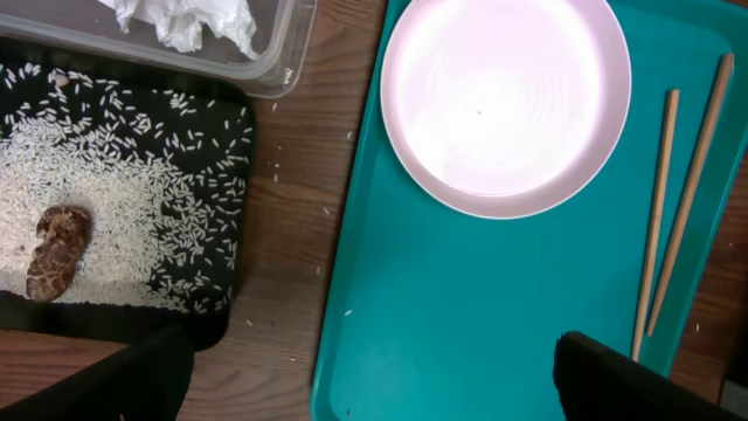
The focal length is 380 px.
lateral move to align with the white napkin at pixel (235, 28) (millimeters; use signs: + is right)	-89
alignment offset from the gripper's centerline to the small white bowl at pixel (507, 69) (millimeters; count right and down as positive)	(+101, -43)
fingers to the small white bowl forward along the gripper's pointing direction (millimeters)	236
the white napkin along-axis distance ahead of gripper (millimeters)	198
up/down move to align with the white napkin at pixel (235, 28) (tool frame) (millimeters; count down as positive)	-71
